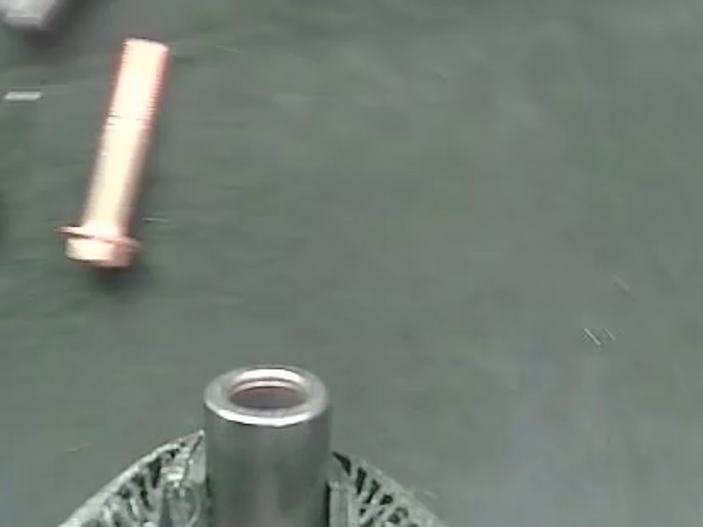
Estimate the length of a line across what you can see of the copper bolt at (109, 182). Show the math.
Real span ~ 8.1 cm
Edges: (95, 266), (134, 39)
Span in the image = sqrt((134 - 95)**2 + (266 - 39)**2) = 230 px
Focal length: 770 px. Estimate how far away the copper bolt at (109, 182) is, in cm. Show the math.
Distance from the camera = focal length * real span / span in the image = 770 * 8.1 / 230 = 27.1 cm
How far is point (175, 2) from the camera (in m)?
0.272
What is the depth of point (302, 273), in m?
0.265
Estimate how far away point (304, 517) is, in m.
0.119
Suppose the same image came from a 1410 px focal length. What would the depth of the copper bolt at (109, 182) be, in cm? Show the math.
Distance from the camera = focal length * real span / span in the image = 1410 * 8.1 / 230 = 49.7 cm
